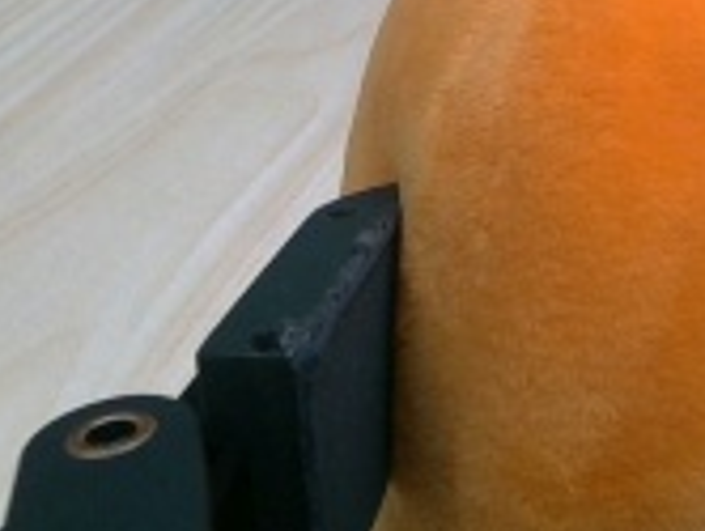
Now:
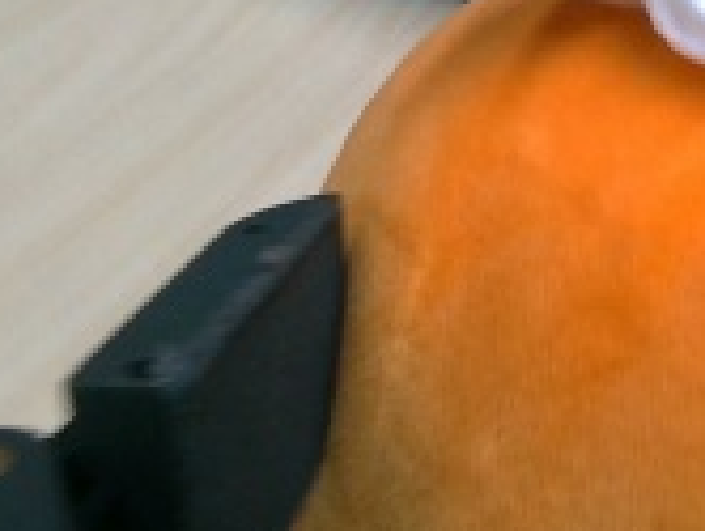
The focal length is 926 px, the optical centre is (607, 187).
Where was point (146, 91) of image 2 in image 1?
out of view
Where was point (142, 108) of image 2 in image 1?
out of view
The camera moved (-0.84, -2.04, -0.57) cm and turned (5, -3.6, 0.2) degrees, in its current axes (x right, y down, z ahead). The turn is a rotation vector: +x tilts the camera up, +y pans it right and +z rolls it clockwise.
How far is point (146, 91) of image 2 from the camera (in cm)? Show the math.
In image 1: out of view, so can't triangulate
Estimated depth ≈ 27.3 cm
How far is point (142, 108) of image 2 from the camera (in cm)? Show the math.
In image 1: out of view, so can't triangulate
Estimated depth ≈ 26.8 cm
